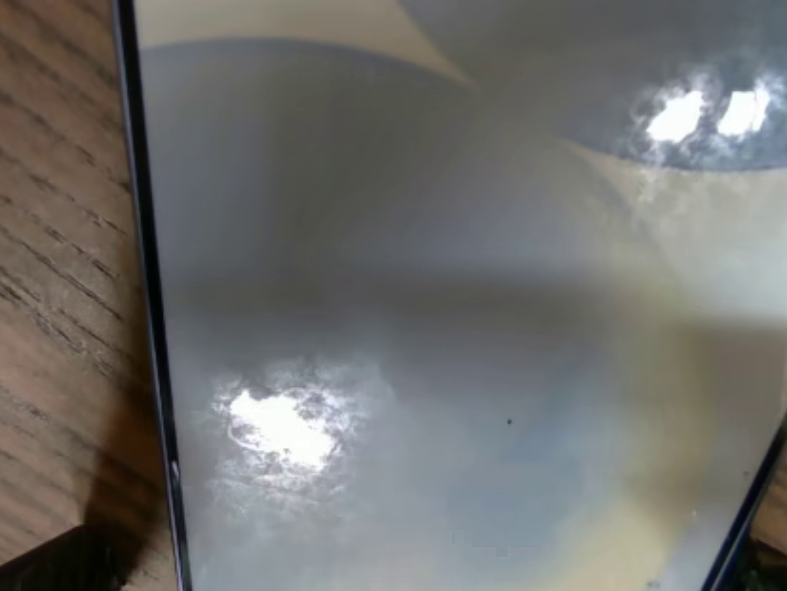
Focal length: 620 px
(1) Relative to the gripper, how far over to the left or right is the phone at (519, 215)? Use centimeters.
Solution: Right: 1.2 cm.
